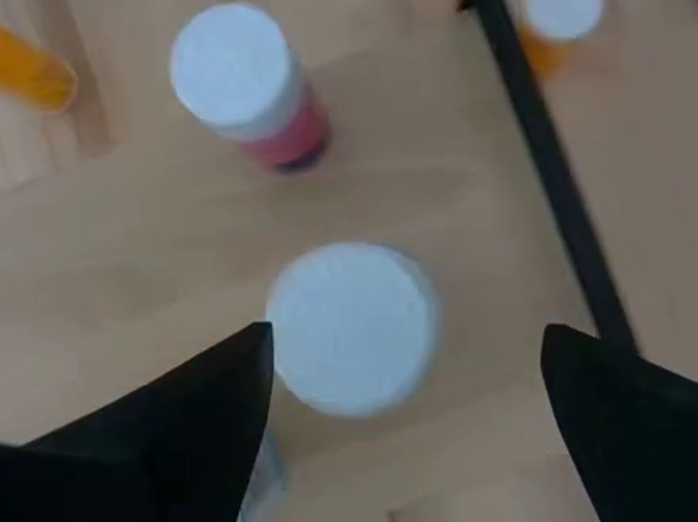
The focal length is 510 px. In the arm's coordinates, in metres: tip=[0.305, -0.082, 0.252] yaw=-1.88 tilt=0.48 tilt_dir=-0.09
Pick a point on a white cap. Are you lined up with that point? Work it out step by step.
White cap: pixel (353, 325)
Where the gripper would land: (420, 347)
Gap right in the picture ≈ -0.017 m
Gap up in the picture ≈ 0.006 m
Picture right, in the arm's axes = (cos(yaw), sin(yaw)) = (cos(-1.88), sin(-1.88)) = (-0.304, -0.953)
Picture up, in the arm's axes = (-sin(yaw), cos(yaw)) = (0.953, -0.304)
Move = gap right × picture right + gap up × picture up = -0.017 × (-0.304, -0.953) + 0.006 × (0.953, -0.304) = (0.011, 0.014) m
New position = tip + move = (0.305, -0.082) + (0.011, 0.014) = (0.316, -0.068) m
Length of the move = √(0.011² + 0.014²) = 0.018 m
Lined up (within 0.02 m)? 0.018 < 0.02, so yes
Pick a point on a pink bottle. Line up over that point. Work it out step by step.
Pink bottle: pixel (249, 83)
Where the gripper would land: (420, 347)
Gap right in the picture ≈ -0.051 m
Gap up in the picture ≈ 0.080 m
Picture right, in the arm's axes = (cos(yaw), sin(yaw)) = (cos(-1.88), sin(-1.88)) = (-0.304, -0.953)
Picture up, in the arm's axes = (-sin(yaw), cos(yaw)) = (0.953, -0.304)
Move = gap right × picture right + gap up × picture up = -0.051 × (-0.304, -0.953) + 0.080 × (0.953, -0.304) = (0.092, 0.024) m
New position = tip + move = (0.305, -0.082) + (0.092, 0.024) = (0.397, -0.058) m
Length of the move = √(0.092² + 0.024²) = 0.095 m
Already lined up (within 0.02 m)? 0.095 ≥ 0.02, so no
